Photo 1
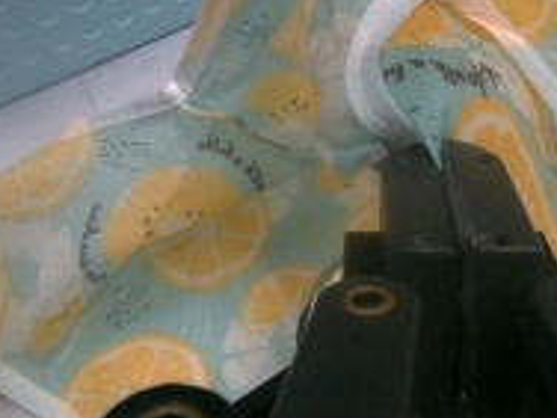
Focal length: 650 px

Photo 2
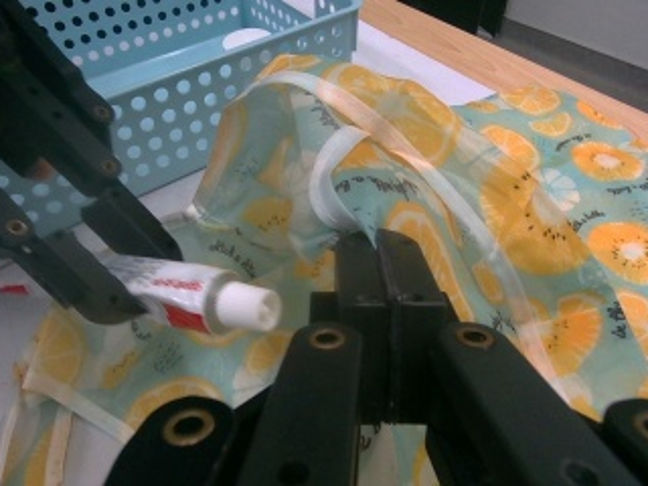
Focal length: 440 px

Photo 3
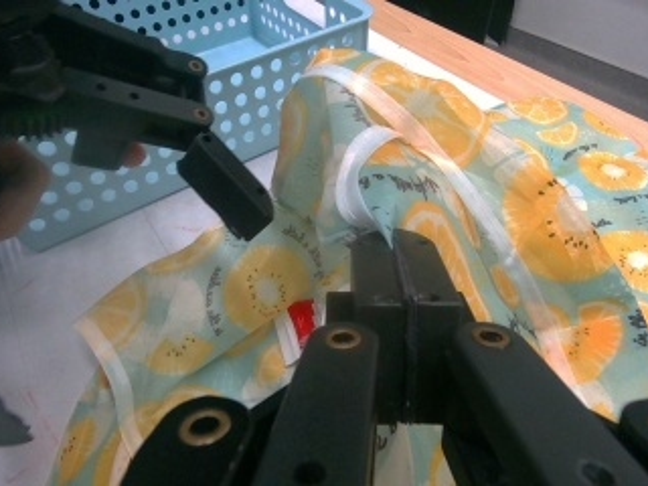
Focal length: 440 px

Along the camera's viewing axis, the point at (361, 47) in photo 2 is 44.7 centimeters out.
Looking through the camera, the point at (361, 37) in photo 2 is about 46.1 centimeters away.
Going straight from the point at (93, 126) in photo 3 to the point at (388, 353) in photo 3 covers 12.8 centimeters.
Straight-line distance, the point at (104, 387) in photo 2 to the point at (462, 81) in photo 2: 37.0 centimeters.
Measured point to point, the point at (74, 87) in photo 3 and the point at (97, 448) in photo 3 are 16.3 centimeters apart.
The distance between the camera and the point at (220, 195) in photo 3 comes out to 17.1 centimeters.
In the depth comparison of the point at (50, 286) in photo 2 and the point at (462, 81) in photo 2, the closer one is the point at (50, 286) in photo 2.
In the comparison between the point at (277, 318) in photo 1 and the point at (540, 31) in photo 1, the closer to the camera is the point at (540, 31) in photo 1.
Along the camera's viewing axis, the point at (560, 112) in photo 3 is 34.8 centimeters out.
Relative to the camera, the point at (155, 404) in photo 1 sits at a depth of 6.4 centimeters.
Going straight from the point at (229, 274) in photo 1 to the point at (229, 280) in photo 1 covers 0.2 centimeters.
